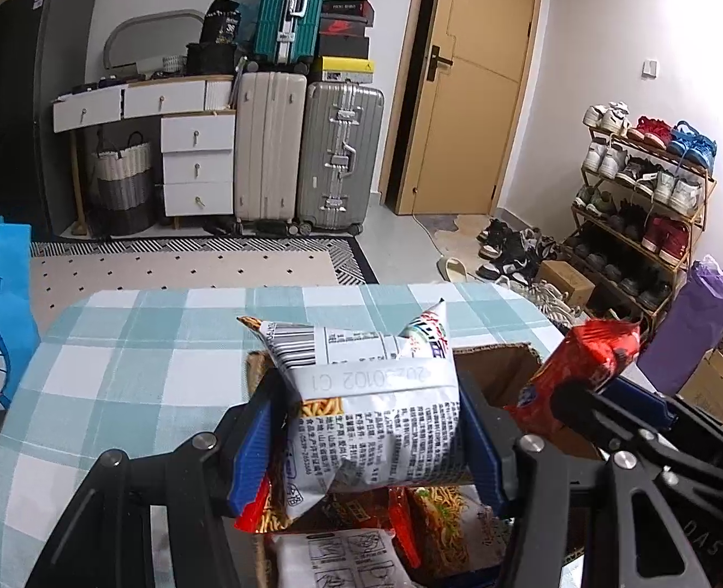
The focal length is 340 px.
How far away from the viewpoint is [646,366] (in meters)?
1.363

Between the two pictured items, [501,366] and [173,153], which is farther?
[173,153]

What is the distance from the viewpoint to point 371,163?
6.579ft

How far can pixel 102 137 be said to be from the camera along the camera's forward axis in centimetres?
150.4

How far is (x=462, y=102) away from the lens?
2.460m

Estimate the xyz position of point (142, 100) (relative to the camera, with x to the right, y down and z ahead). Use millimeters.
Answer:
(-1285, -1117, 1416)

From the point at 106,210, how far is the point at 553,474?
2.376 m

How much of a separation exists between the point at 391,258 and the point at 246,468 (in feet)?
6.427

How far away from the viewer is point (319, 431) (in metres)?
0.091

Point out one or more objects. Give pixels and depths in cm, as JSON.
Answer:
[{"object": "brown cardboard box", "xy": [504, 368], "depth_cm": 30.9}, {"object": "white noodle packet", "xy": [379, 411], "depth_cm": 9.3}]

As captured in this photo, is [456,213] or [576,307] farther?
[456,213]

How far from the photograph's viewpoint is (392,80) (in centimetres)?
233.5

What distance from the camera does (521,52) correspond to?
2314 millimetres

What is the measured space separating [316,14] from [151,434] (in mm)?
2338

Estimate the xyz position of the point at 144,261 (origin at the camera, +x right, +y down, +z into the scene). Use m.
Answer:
(-1.198, -0.176, 1.582)

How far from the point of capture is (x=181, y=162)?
1672 millimetres

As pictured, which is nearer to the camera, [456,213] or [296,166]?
[296,166]

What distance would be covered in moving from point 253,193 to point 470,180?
1990 mm
